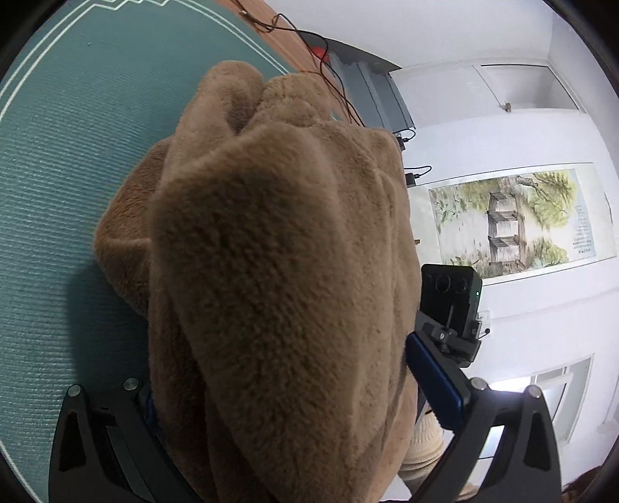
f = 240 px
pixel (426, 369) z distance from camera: 0.08 m
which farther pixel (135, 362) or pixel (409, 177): pixel (409, 177)
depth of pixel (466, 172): 1.26 m
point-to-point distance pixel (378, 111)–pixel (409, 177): 1.17 m
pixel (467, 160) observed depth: 1.25 m
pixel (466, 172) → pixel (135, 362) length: 1.79 m
